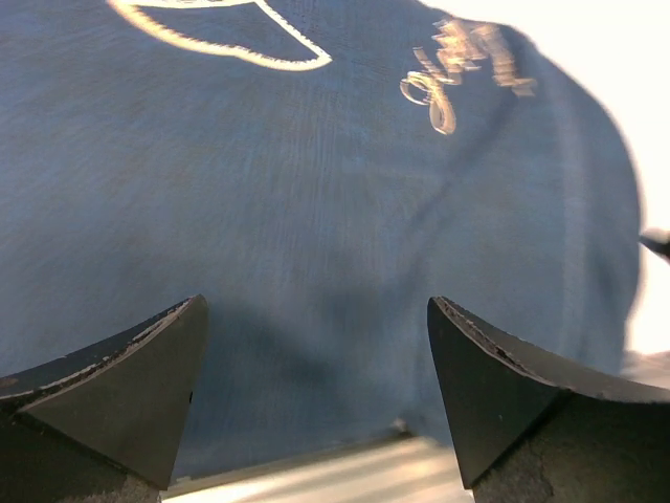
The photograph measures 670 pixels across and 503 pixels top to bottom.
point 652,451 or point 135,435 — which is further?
point 135,435

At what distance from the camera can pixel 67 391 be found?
7.1cm

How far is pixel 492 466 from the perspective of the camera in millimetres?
90

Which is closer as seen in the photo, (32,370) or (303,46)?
(32,370)

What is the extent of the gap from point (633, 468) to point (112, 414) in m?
0.091

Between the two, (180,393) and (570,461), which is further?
(180,393)

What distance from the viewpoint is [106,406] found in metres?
0.083

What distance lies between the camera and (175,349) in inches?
4.65

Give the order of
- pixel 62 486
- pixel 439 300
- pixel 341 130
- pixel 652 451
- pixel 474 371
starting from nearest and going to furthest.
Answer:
pixel 652 451 → pixel 62 486 → pixel 474 371 → pixel 439 300 → pixel 341 130

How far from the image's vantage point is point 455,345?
11.5cm

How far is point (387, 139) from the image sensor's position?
297 millimetres

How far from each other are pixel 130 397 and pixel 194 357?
4.1cm

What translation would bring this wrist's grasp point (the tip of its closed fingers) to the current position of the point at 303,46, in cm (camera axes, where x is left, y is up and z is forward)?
(1.6, 16.3, 13.5)

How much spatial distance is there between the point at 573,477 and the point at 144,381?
0.090 metres

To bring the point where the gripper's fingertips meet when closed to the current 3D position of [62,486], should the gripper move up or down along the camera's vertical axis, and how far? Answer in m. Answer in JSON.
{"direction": "down", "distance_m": 0.023}

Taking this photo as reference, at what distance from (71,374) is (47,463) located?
0.056ft

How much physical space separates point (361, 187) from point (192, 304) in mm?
162

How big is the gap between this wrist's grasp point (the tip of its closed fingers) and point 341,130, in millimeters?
165

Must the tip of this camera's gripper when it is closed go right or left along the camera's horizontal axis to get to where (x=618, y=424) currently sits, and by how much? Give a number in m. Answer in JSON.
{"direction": "right", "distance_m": 0.040}

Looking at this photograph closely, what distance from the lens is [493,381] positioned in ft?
0.291

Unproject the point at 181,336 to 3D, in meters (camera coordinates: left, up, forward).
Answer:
(0.045, -0.024, 0.123)

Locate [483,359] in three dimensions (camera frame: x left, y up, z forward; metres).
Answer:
(-0.035, -0.024, 0.095)

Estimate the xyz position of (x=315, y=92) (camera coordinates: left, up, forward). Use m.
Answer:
(0.012, 0.110, 0.277)

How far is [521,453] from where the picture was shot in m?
0.076

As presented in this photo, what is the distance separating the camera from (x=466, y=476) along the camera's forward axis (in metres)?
0.108

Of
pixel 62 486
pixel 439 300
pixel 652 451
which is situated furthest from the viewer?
pixel 439 300

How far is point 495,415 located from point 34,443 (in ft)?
0.279
